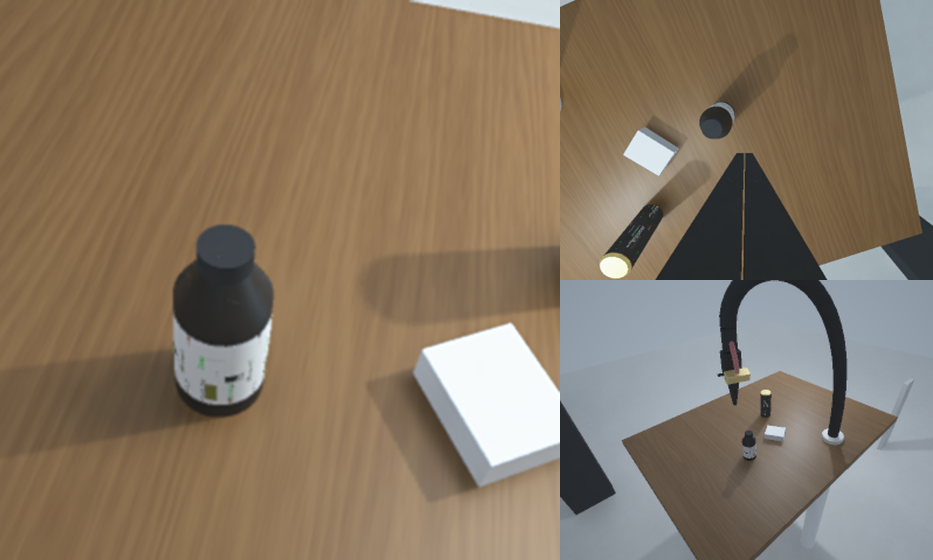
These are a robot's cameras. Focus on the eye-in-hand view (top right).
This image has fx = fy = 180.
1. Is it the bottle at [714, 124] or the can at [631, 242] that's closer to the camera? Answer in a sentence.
The bottle is closer to the camera.
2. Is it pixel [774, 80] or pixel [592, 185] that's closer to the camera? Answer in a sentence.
Pixel [774, 80] is closer to the camera.
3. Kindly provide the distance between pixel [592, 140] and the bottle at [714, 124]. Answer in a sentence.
My estimate is 31.9 centimeters.
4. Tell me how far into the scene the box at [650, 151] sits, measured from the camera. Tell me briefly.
37.9 centimeters.
